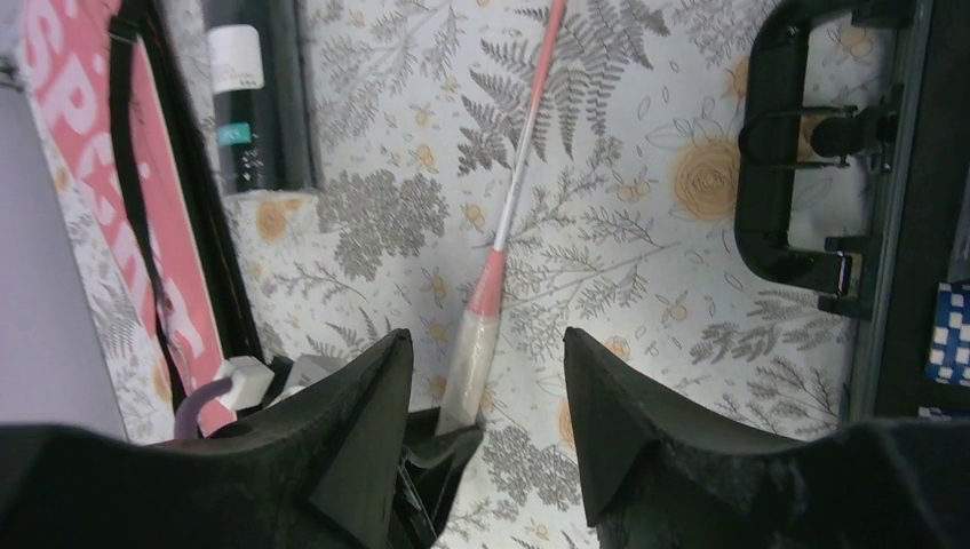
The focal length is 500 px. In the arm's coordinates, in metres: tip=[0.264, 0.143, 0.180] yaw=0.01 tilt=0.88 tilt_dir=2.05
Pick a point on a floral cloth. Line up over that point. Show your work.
Floral cloth: pixel (362, 254)
Spot straight below the gripper: (629, 278)
Gap right in the image ≈ -0.213 m
Gap up in the image ≈ 0.009 m
Image right, in the arm's axes = (cos(yaw), sin(yaw)) = (cos(0.01), sin(0.01)) = (1.000, 0.010)
Image up, in the arm's axes = (-sin(yaw), cos(yaw)) = (-0.010, 1.000)
Move = gap right × image right + gap up × image up = -0.213 × (1.000, 0.010) + 0.009 × (-0.010, 1.000) = (-0.213, 0.007) m
New position = tip + move = (0.264, 0.143) + (-0.213, 0.007) = (0.051, 0.150) m
Length of the move = √((-0.213)² + 0.007²) = 0.213 m
Lined up already (within 0.02 m)? 0.213 ≥ 0.02, so no
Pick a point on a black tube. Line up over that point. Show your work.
Black tube: pixel (251, 25)
Spot straight below the gripper: (629, 278)
Gap right in the image ≈ -0.258 m
Gap up in the image ≈ 0.178 m
Image right, in the arm's axes = (cos(yaw), sin(yaw)) = (cos(0.01), sin(0.01)) = (1.000, 0.010)
Image up, in the arm's axes = (-sin(yaw), cos(yaw)) = (-0.010, 1.000)
Move = gap right × image right + gap up × image up = -0.258 × (1.000, 0.010) + 0.178 × (-0.010, 1.000) = (-0.260, 0.175) m
New position = tip + move = (0.264, 0.143) + (-0.260, 0.175) = (0.004, 0.318) m
Length of the move = √((-0.260)² + 0.175²) = 0.313 m
Lined up already (within 0.02 m)? 0.313 ≥ 0.02, so no
